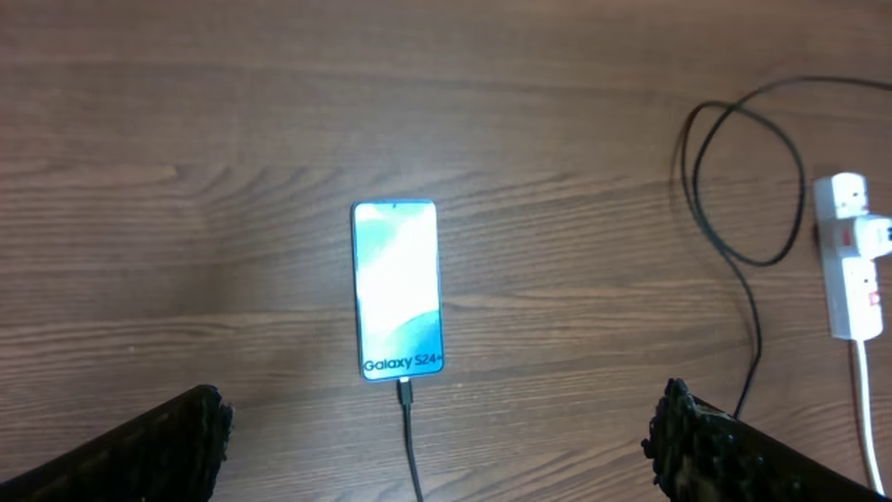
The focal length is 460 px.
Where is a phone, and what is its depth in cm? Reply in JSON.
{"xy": [395, 223], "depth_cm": 41.1}
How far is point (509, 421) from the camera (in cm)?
43.9
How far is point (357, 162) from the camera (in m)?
0.414
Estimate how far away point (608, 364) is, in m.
0.475
